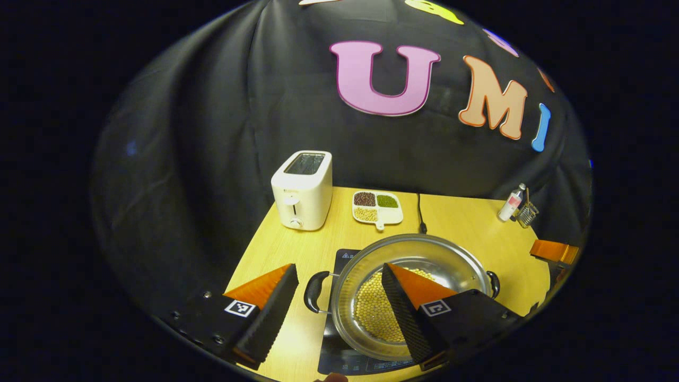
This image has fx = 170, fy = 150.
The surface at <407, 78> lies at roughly 34.2 centimeters from the camera.
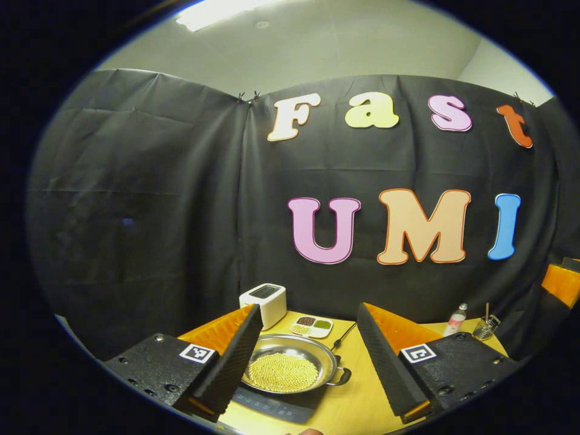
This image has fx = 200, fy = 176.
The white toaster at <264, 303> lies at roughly 64.6 centimeters from the camera.
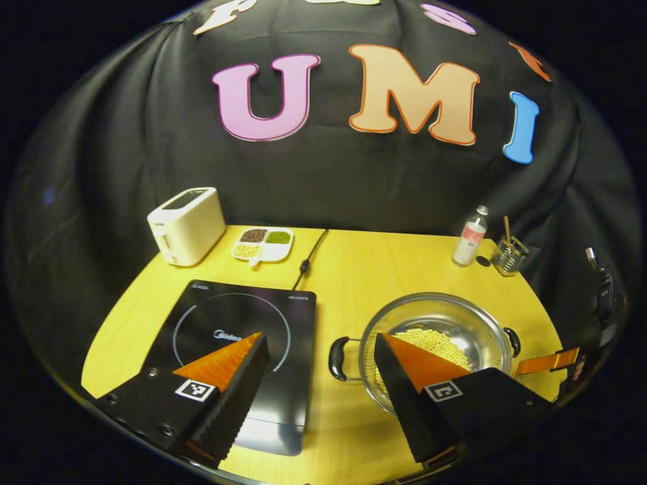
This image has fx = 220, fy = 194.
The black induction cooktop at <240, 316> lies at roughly 31.6 centimeters from the camera.
